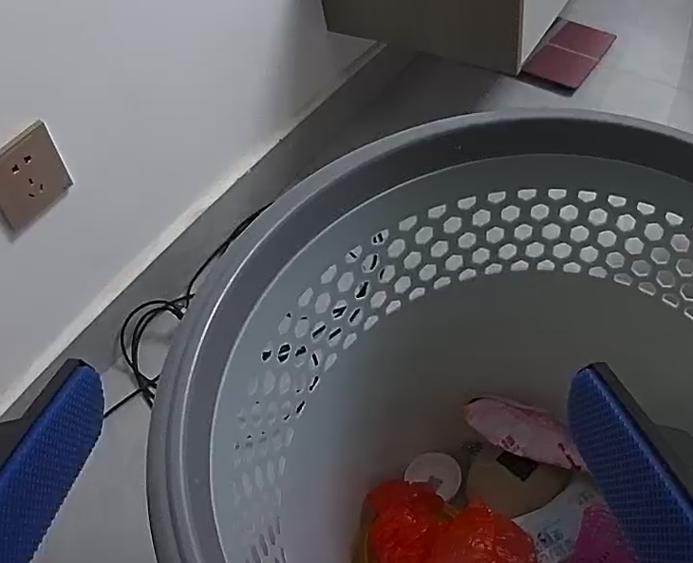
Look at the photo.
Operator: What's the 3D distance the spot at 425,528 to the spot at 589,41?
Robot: 1098 millimetres
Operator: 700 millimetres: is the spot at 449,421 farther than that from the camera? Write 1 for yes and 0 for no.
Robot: 0
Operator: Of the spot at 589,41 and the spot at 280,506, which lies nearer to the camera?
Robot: The spot at 280,506
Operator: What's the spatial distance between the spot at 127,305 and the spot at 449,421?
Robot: 494 millimetres
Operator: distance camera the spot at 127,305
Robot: 715 millimetres
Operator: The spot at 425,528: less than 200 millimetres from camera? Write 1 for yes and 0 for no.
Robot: 0
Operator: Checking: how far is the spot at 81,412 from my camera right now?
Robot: 102 millimetres
